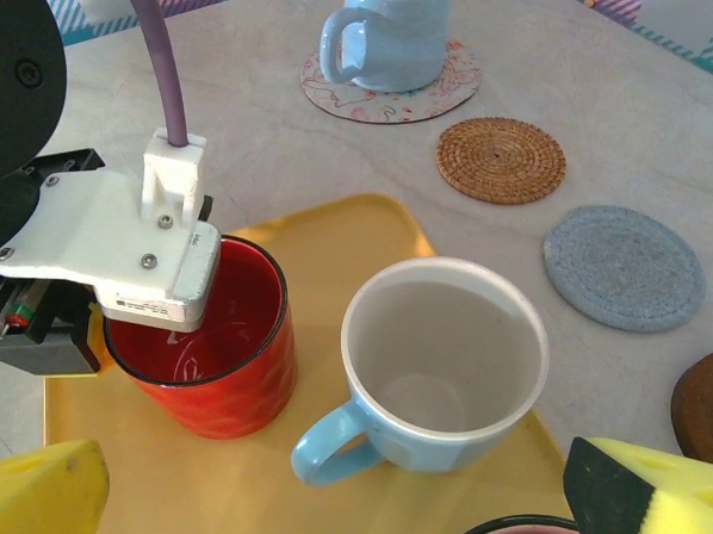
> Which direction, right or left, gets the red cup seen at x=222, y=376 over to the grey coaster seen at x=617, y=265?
right
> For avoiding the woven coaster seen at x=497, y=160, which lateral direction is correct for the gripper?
left
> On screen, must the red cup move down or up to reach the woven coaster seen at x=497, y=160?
up
